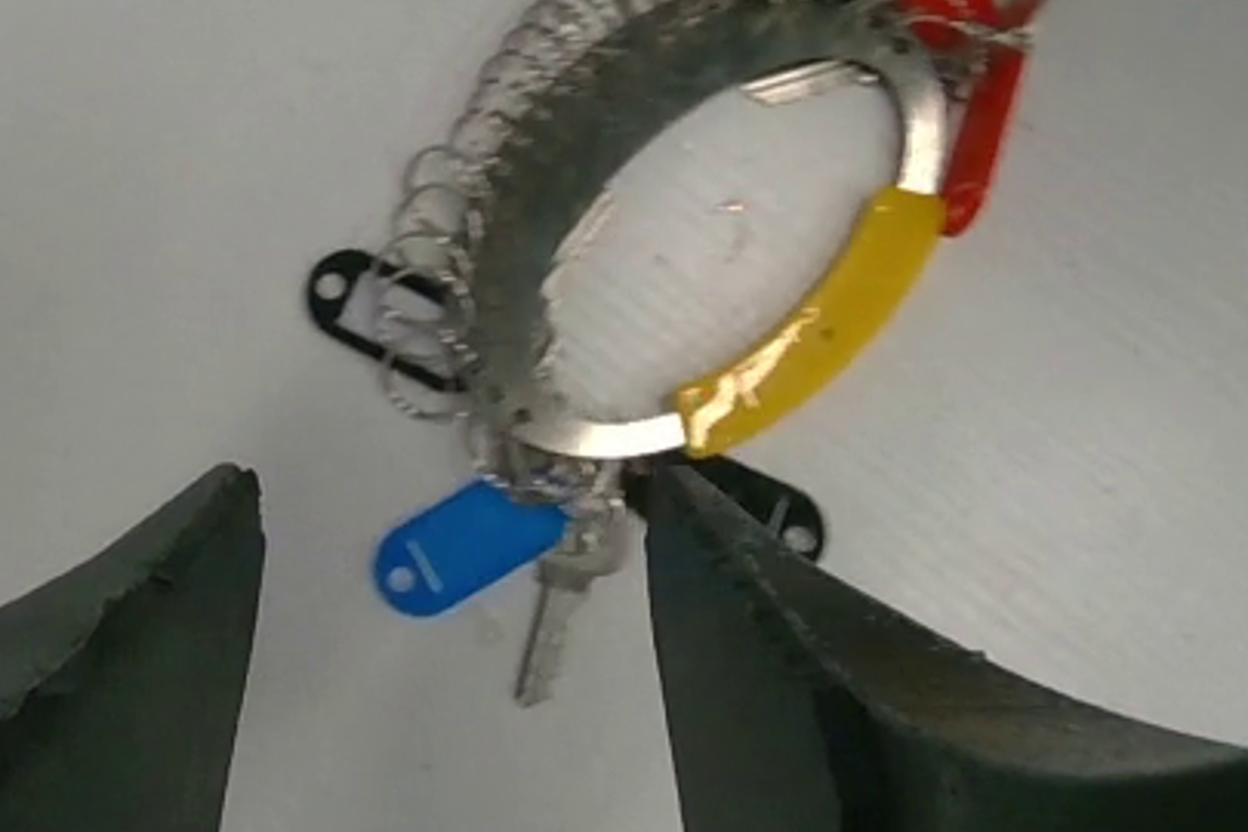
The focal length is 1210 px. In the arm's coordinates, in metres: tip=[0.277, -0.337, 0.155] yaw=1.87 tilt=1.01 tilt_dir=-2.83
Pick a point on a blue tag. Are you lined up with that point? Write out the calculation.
Blue tag: at (466, 543)
Where the gripper would land if lowered straight down: (475, 493)
Gap right in the image ≈ -0.002 m
Gap up in the image ≈ -0.011 m
Image right, in the arm's axes = (cos(yaw), sin(yaw)) = (cos(1.87), sin(1.87)) = (-0.295, 0.956)
Image up, in the arm's axes = (-sin(yaw), cos(yaw)) = (-0.956, -0.295)
Move = gap right × image right + gap up × image up = -0.002 × (-0.295, 0.956) + (-0.011) × (-0.956, -0.295) = (0.011, 0.001) m
Goal = tip + move = (0.277, -0.337) + (0.011, 0.001) = (0.288, -0.336) m
Distance to move = √(0.011² + 0.001²) = 0.011 m
Lined up (within 0.02 m)? 0.011 < 0.02, so yes
